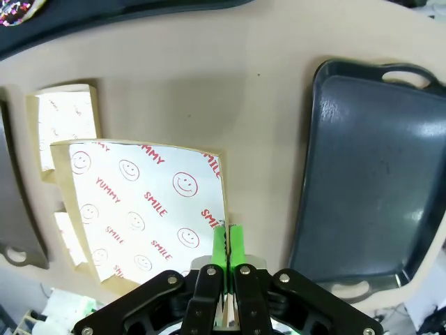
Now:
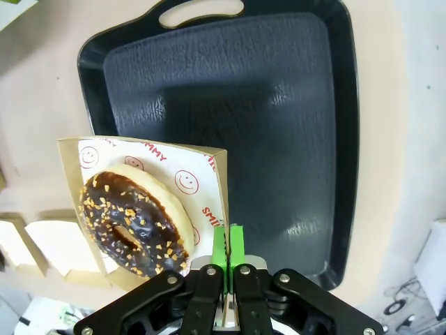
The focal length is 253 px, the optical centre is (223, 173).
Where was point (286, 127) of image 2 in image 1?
[420, 170]
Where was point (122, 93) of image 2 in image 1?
[331, 116]
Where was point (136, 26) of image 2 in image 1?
[369, 70]
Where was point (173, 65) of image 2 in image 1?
[377, 109]
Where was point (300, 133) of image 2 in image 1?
[425, 175]
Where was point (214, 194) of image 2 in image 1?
moved
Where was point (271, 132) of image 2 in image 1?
[412, 172]
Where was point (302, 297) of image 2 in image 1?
on the gripper
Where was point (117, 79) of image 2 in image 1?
[331, 103]
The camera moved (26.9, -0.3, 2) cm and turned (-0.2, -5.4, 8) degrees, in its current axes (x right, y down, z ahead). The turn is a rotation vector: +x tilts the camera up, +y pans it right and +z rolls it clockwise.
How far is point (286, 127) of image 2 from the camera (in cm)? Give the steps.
In image 1: (420, 170)
Lens distortion: too large to triangulate
Estimated depth ≈ 26.4 cm
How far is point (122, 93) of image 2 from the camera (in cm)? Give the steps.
In image 1: (331, 116)
Lens distortion: too large to triangulate
Estimated depth ≈ 26.3 cm
